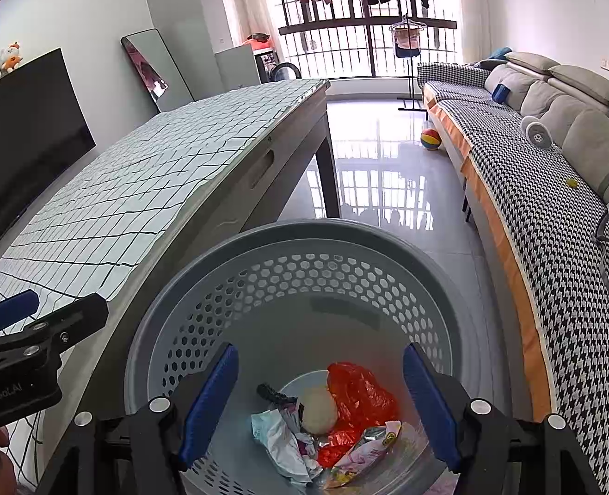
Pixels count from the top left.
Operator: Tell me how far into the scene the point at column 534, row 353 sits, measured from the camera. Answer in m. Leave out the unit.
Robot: 0.419
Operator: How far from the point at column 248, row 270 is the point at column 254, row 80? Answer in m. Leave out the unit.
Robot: 2.344
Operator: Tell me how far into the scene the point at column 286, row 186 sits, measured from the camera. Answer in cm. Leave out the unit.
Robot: 58.9
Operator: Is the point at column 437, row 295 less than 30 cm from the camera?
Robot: Yes.
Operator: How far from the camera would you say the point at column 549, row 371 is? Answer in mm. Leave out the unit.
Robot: 349
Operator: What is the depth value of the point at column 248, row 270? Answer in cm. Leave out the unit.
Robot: 29.3
